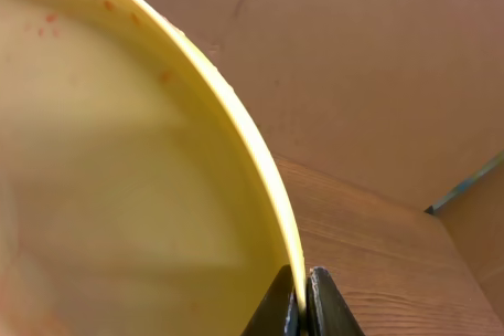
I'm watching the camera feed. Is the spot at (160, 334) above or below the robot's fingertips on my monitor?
below
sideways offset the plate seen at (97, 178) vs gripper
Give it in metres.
left by 0.071 metres
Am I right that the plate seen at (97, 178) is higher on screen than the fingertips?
yes
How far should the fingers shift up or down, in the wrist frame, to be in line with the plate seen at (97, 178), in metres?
up by 0.012 metres
